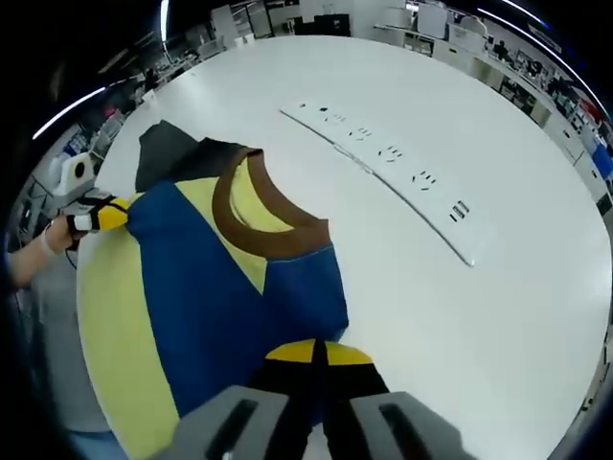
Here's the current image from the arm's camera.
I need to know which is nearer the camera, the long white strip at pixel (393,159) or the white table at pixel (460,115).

Looks like the long white strip.

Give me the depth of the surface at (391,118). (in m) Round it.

0.20 m.

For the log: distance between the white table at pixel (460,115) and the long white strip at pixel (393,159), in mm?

The distance is about 196 mm.

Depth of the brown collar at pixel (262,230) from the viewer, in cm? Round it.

About 15 cm.

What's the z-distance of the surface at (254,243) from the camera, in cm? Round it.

It's 15 cm away.

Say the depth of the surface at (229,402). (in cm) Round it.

The camera is 5 cm from the surface at (229,402).

